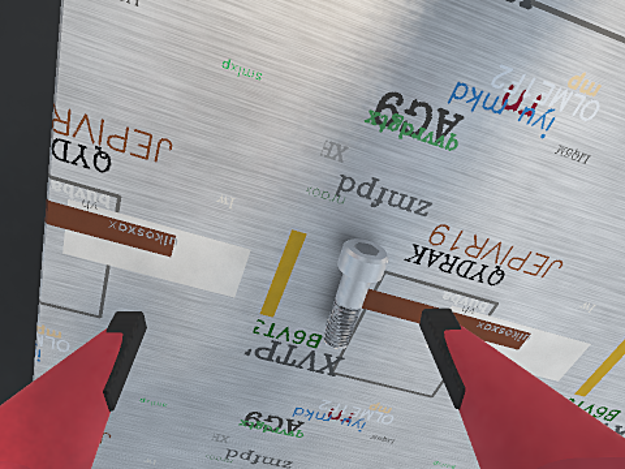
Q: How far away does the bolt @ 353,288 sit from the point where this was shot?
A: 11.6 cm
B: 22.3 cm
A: B
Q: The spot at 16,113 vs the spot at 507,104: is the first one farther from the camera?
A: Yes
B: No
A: A
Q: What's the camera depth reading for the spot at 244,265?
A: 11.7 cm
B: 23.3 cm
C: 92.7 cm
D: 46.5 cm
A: B
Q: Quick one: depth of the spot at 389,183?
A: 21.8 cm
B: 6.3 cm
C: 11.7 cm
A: A
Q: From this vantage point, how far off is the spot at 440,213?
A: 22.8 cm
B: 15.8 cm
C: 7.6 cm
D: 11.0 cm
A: A
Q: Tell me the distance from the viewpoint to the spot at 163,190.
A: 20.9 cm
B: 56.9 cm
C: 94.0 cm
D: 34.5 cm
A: A
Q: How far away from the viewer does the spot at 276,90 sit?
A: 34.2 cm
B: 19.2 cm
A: B
